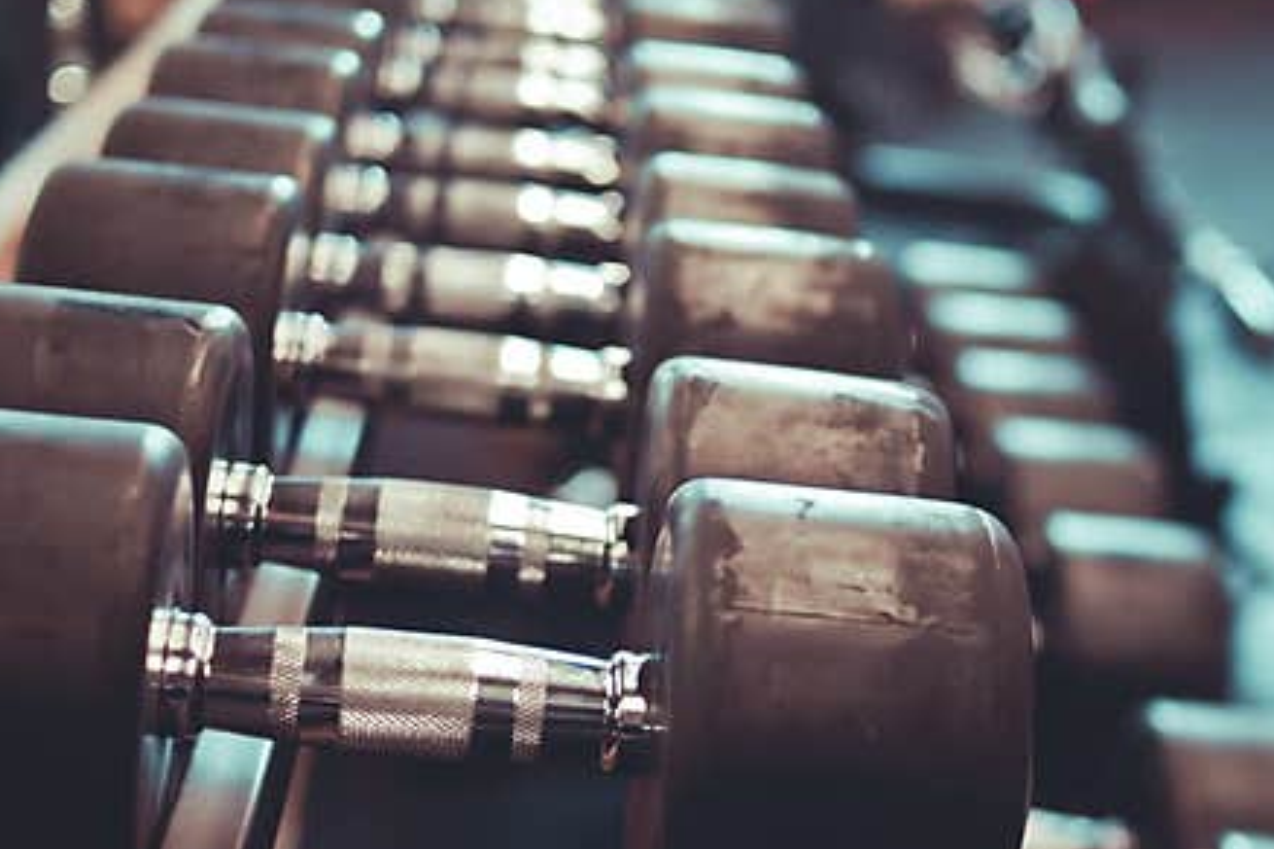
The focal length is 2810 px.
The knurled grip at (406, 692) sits 0.66 metres from the camera.
